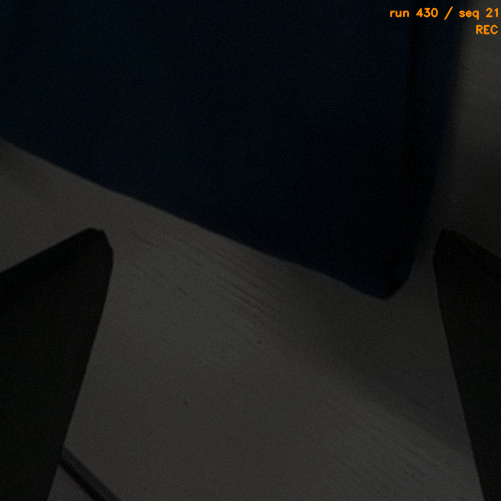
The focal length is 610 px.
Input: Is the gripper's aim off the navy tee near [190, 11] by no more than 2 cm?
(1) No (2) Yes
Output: 1
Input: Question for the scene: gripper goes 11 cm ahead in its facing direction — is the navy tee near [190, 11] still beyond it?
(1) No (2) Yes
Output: 1
